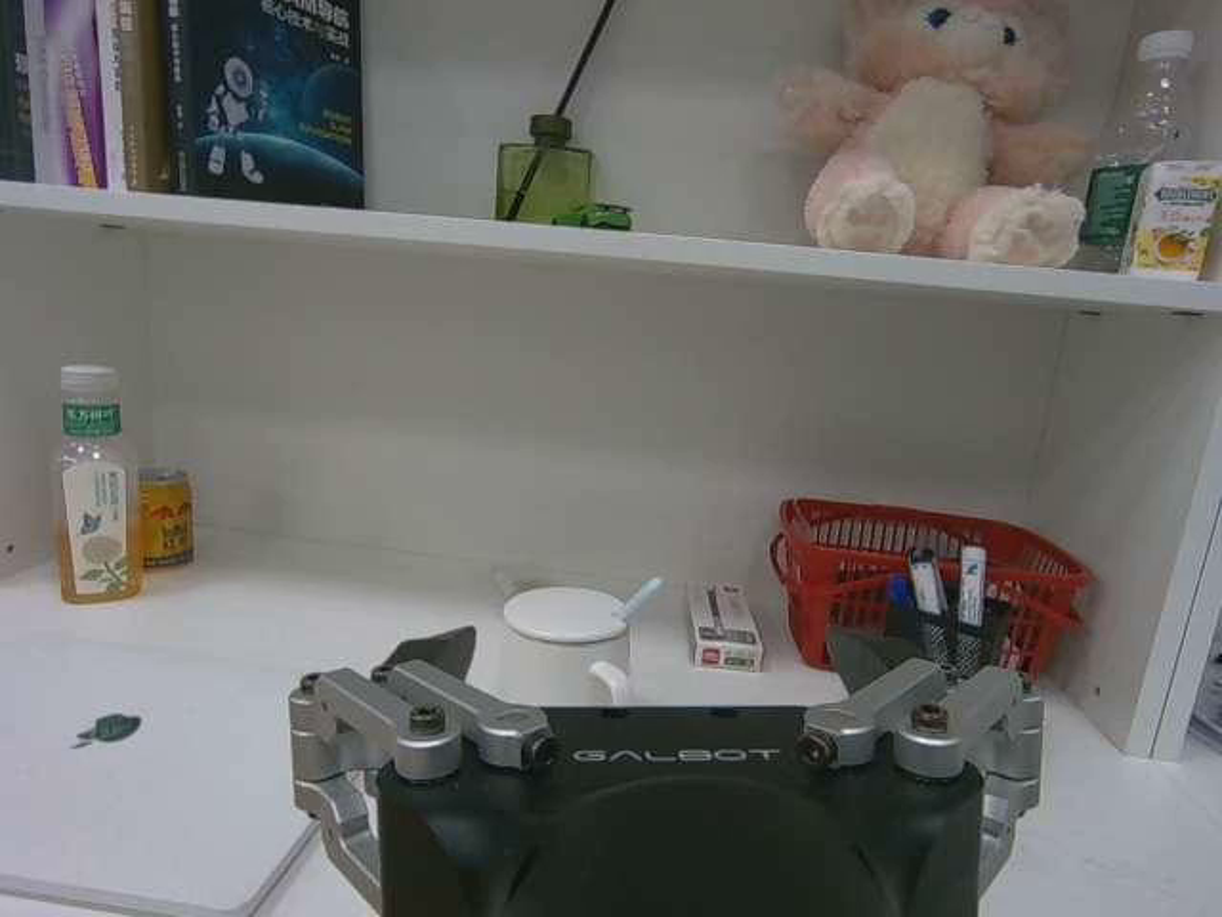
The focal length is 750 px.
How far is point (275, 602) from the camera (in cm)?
69.4
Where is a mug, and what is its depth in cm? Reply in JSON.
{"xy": [564, 640], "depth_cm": 45.9}
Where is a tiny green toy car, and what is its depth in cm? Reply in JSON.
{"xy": [594, 214], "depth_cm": 56.1}
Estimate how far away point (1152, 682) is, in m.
0.549
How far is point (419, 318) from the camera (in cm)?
79.5
